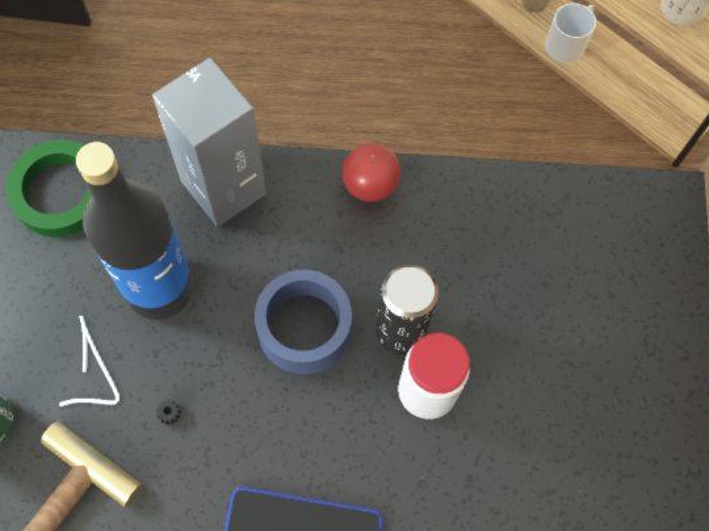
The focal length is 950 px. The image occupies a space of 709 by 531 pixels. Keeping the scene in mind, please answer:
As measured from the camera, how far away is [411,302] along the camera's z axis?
0.89 meters

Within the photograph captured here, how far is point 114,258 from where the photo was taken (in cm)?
84.8

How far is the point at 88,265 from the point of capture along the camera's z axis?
1034 mm

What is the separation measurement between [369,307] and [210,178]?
0.22m

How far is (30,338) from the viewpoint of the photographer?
3.288 feet

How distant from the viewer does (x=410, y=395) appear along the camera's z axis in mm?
925

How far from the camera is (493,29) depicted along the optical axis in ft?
7.30

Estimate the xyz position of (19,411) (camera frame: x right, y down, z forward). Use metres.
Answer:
(-0.351, 0.152, 0.974)

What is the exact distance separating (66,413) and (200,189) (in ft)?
0.90

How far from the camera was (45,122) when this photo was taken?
2.11m

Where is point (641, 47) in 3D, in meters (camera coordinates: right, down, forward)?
(0.656, -0.500, 2.213)

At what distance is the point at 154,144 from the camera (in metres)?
1.09

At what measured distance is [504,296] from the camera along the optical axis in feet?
3.39

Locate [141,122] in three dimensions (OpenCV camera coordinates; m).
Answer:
(-0.481, -0.323, 2.117)
